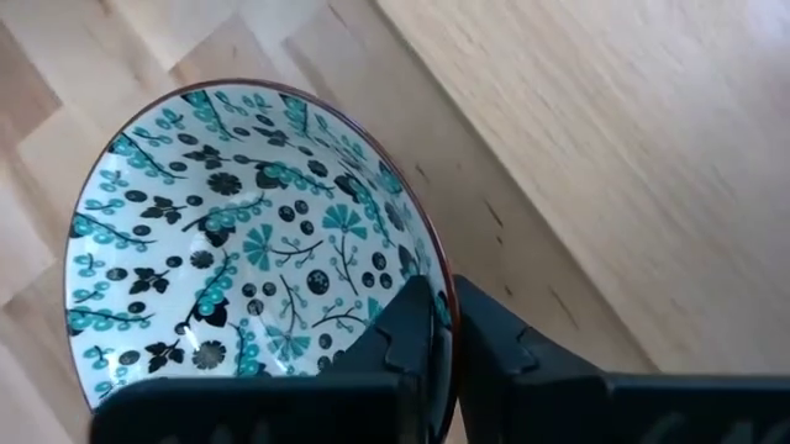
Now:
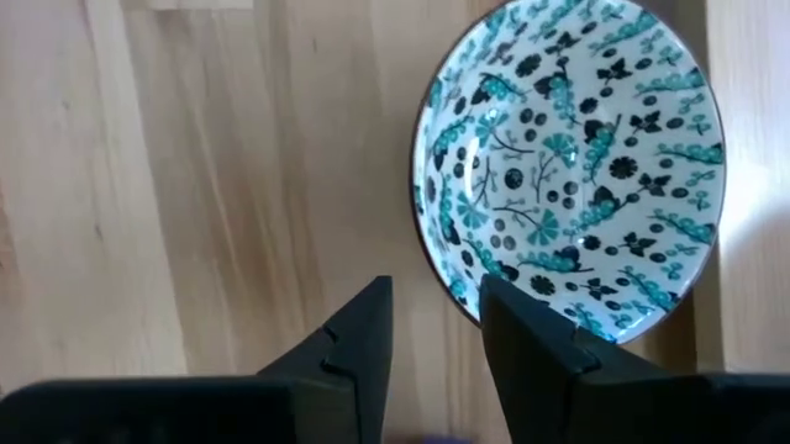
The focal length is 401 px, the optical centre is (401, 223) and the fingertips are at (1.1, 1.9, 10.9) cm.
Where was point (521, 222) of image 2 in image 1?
[348, 327]
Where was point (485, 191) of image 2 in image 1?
[296, 312]
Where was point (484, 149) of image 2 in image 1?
[272, 270]
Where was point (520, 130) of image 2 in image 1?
[290, 229]
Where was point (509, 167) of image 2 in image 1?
[306, 272]
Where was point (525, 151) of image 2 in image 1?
[313, 246]
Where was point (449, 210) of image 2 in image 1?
[256, 355]
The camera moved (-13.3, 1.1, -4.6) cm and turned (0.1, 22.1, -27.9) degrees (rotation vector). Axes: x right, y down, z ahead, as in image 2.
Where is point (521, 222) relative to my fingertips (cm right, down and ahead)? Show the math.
Same point in image 1: (348, 327)
Lens distortion: small
With the camera's turn undone = (348, 327) rotated by (-0.1, -22.1, 27.9) degrees = (126, 260)
Disparity in x = 126 - 521 = -395 px
Pixels from centre = 126 - 401 = -275 px
Depth = (focal length × move right - pixels from centre × move ahead) / disparity = (401 × (-13.3) - (-275) × (-4.6)) / (-395) = (-5333.3 - 1265) / (-395) = -6598.3 / (-395) = 16.7 cm
Right of the camera = (x - centre x) × depth / focal length = (521 - 401) × 16.7 / 401 = 5.0 cm
Down from the camera = (y - centre y) × depth / focal length = (222 - 223) × 16.7 / 401 = 0.0 cm
From the fingertips = (right, down, depth) - fingertips = (5.0, 0.0, 16.7) - (1.1, 1.9, 10.9) = (3.9, -1.9, 5.8) cm
Between the fingers? no
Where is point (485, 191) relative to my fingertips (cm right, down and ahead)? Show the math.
Same point in image 1: (296, 312)
Lens distortion: small
With the camera's turn undone = (296, 312) rotated by (-0.1, -22.1, 27.9) degrees = (68, 217)
Disparity in x = 68 - 485 = -417 px
Pixels from centre = 68 - 401 = -333 px
Depth = (focal length × move right - pixels from centre × move ahead) / disparity = (401 × (-13.3) - (-333) × (-4.6)) / (-417) = (-5333.3 - 1531.8) / (-417) = -6865.1 / (-417) = 16.5 cm
Right of the camera = (x - centre x) × depth / focal length = (485 - 401) × 16.5 / 401 = 3.5 cm
Down from the camera = (y - centre y) × depth / focal length = (191 - 223) × 16.5 / 401 = -1.3 cm
From the fingertips = (right, down, depth) - fingertips = (3.5, -1.3, 16.5) - (1.1, 1.9, 10.9) = (2.4, -3.2, 5.6) cm
Between the fingers? no
